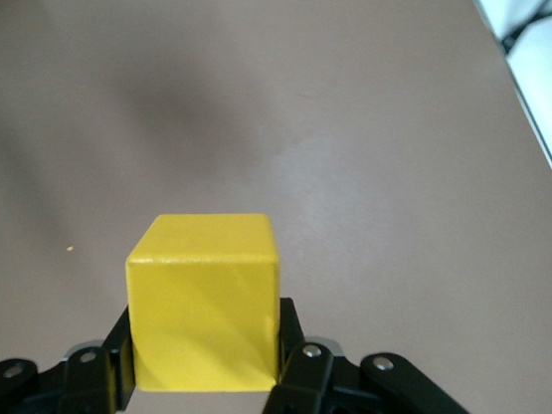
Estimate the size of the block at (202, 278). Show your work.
Actual size: about 6.8 cm
Edge pixels: (202, 214), (202, 391)
Apparent size = 391 - 214 = 177 px
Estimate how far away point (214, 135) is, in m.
0.394
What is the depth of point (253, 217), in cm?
16.7
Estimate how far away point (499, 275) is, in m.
0.398
